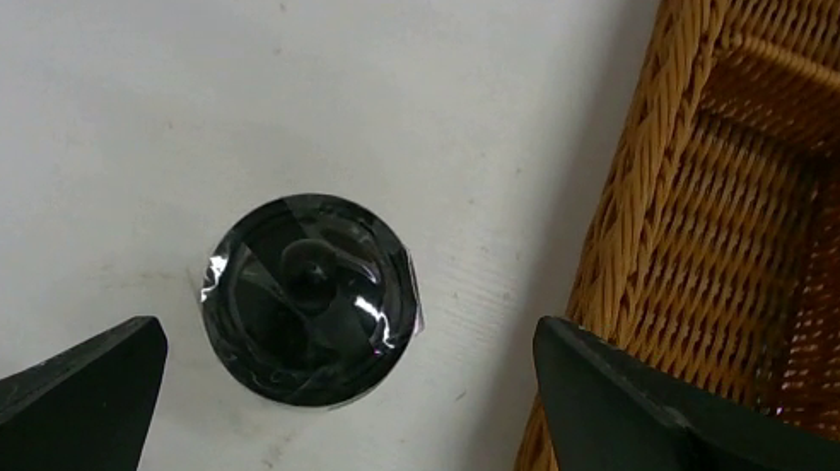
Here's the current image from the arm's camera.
Determine whether the wicker tray at pixel (753, 256) is within 10 centimetres of the end-effector fingertips. Answer yes or no.
no
